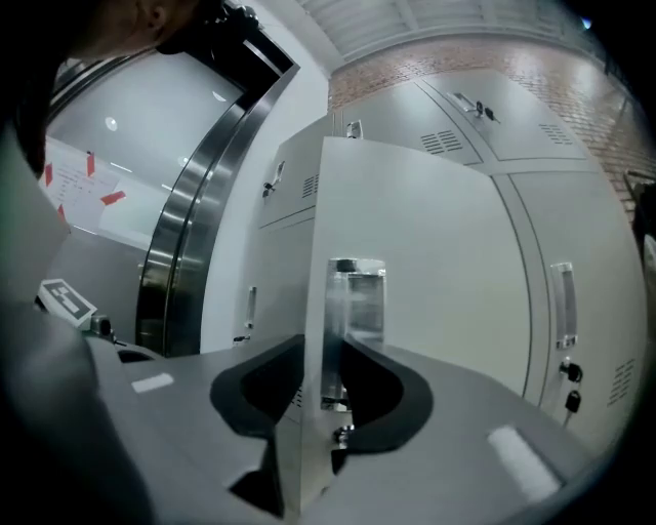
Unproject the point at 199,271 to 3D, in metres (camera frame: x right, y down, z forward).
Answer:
(-0.324, 0.027, 0.322)

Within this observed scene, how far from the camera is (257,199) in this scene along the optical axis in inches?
20.15

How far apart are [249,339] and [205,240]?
0.281 m

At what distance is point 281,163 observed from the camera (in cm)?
50.0

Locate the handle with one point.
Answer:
(356, 309)

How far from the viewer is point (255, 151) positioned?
1.675 ft

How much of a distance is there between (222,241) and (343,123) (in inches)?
19.85

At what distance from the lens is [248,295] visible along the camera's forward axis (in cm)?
38.3

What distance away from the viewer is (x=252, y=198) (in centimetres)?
49.7

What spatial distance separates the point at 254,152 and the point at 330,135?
32.5 centimetres

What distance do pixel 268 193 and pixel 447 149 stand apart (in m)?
0.467

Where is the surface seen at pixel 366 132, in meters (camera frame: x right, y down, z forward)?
(0.093, -0.315, 0.313)

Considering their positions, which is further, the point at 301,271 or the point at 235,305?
the point at 235,305

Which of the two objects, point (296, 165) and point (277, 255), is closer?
point (277, 255)

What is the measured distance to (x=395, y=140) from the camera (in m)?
0.263

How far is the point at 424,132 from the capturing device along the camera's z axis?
0.228 meters

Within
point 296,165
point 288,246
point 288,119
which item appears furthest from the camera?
point 288,119

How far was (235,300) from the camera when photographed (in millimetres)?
411
